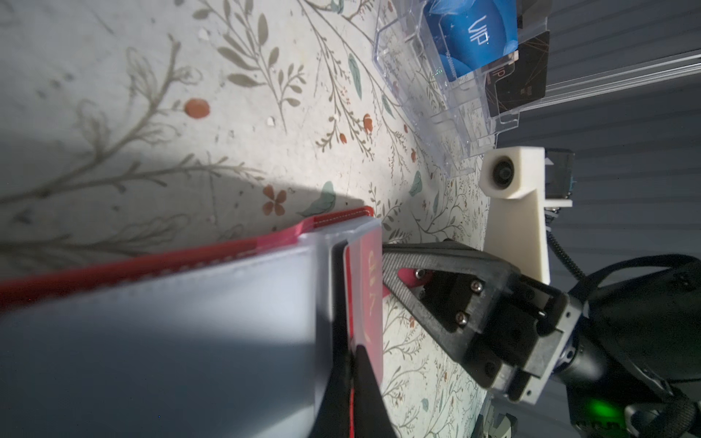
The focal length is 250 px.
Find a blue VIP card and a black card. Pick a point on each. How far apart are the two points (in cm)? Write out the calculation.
Blue VIP card: at (473, 26), depth ≈ 18.0 cm
Black card: at (514, 90), depth ≈ 25.4 cm
Gap across the image ≈ 8.0 cm
Depth gap = 25.4 - 18.0 = 7.4 cm
Total distance = sqrt(gap across the image^2 + depth gap^2) = sqrt(8.0^2 + 7.4^2) = 10.9 cm
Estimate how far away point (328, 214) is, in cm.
12.5
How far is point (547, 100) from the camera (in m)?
0.683
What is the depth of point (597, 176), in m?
0.609
